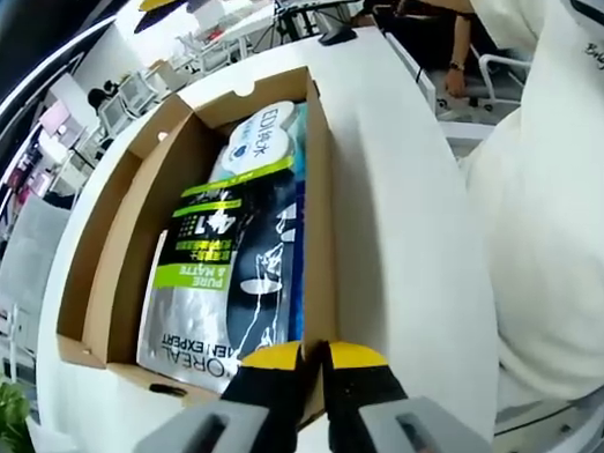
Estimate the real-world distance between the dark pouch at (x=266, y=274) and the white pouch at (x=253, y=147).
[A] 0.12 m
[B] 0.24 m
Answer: A
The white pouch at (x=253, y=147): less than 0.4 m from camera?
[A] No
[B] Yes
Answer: B
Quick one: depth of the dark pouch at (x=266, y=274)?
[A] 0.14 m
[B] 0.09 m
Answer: A
